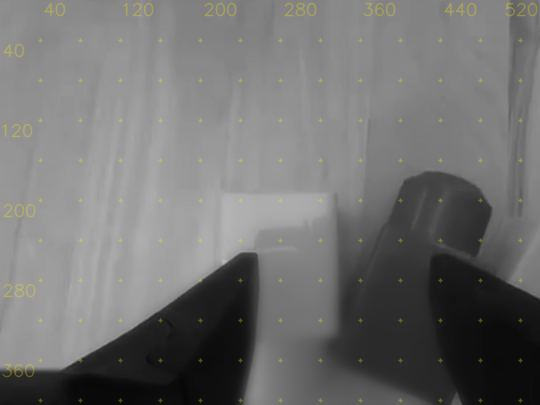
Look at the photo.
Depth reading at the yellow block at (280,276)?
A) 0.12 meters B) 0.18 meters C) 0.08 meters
A) 0.12 meters
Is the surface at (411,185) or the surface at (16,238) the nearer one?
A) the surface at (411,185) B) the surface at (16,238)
A) the surface at (411,185)
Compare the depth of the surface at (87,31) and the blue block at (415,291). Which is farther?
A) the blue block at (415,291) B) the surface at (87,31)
B) the surface at (87,31)
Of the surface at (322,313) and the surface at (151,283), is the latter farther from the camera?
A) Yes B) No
A) Yes
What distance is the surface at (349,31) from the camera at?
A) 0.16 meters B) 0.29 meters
A) 0.16 meters
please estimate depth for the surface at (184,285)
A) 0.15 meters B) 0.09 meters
A) 0.15 meters
